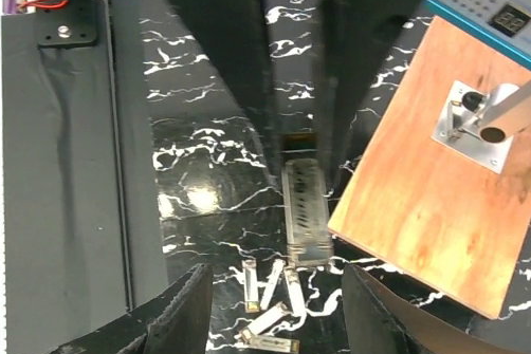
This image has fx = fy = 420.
Input: How far must you still advance to be level with the wooden board at pixel <436, 189> (millimetres)? No need to be exact.
Output: Something like 273 mm.
Input: sideways move needed to align with the wooden board at pixel <436, 189> (millimetres)? No need to be exact.
Output: 192 mm right.
